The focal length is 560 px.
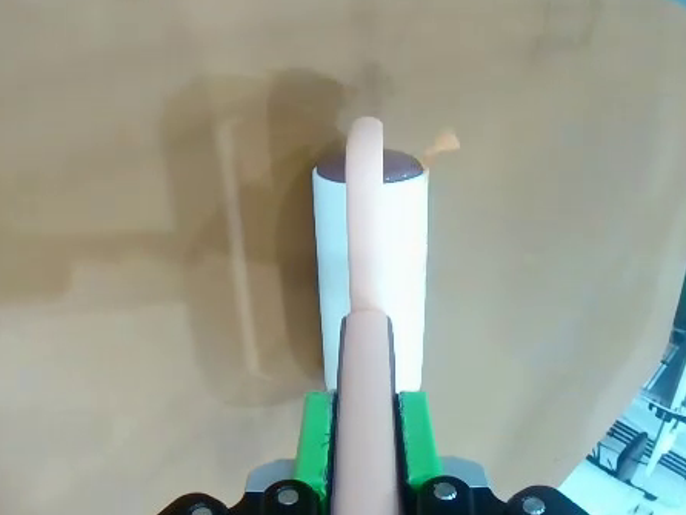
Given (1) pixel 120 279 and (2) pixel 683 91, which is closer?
(1) pixel 120 279

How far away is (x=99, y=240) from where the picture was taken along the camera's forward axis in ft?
0.538

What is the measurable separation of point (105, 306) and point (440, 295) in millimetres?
187

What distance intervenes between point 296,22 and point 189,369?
135 mm

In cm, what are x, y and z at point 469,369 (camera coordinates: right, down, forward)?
(8.3, 7.3, 35.4)

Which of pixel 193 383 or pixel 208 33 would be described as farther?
pixel 193 383

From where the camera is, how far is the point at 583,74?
0.359 m

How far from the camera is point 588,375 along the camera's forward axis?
557 millimetres

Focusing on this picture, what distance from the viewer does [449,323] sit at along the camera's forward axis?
1.047 ft

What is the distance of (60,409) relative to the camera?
168mm

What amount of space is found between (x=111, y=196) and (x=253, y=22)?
7.6cm

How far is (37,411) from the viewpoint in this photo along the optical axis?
0.162 m

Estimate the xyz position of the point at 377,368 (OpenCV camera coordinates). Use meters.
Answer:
(0.009, 0.030, 0.147)

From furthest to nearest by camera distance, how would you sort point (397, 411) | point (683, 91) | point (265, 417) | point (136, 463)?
point (683, 91), point (265, 417), point (136, 463), point (397, 411)

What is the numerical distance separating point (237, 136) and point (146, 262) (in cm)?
5.3

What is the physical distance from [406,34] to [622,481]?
0.907 m

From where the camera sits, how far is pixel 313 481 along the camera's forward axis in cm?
11.1

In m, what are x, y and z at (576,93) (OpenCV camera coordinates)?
(0.162, -0.117, 0.356)

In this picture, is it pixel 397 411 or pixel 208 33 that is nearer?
pixel 397 411

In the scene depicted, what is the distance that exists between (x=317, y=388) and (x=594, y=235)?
314 millimetres

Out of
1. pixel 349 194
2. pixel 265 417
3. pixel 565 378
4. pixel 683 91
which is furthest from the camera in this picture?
pixel 683 91

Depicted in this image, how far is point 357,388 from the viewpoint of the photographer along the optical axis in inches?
5.50

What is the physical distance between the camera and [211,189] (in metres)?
0.189
